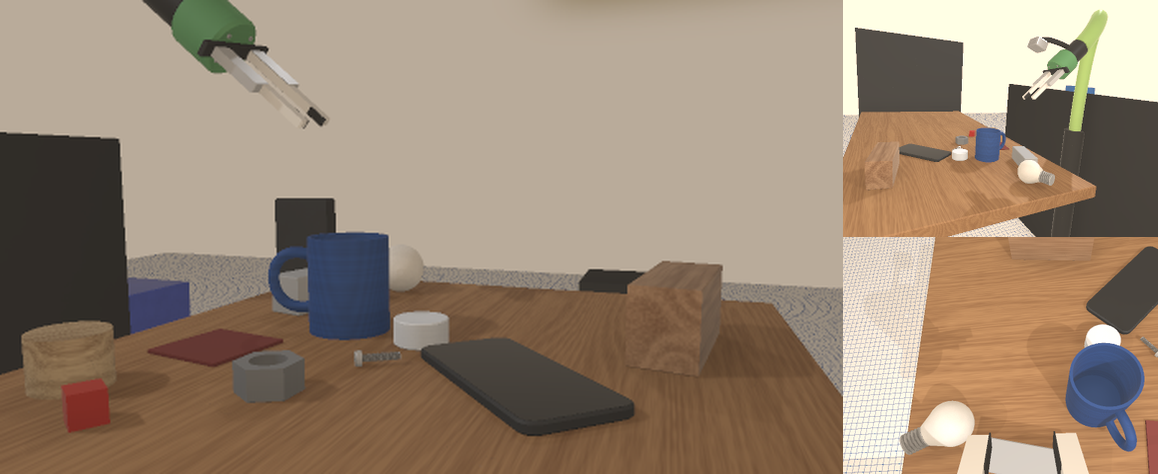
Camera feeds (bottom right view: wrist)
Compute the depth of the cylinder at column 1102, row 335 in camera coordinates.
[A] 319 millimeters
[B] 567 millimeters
[A]
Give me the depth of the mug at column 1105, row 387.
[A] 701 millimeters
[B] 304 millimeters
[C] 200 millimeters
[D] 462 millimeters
[B]
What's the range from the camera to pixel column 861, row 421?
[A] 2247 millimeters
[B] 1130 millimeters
[B]
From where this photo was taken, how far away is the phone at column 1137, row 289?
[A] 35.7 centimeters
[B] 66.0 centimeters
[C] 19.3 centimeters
[A]
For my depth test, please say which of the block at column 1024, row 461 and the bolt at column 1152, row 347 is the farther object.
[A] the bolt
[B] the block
[A]
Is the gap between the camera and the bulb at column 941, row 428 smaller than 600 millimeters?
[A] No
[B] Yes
[B]
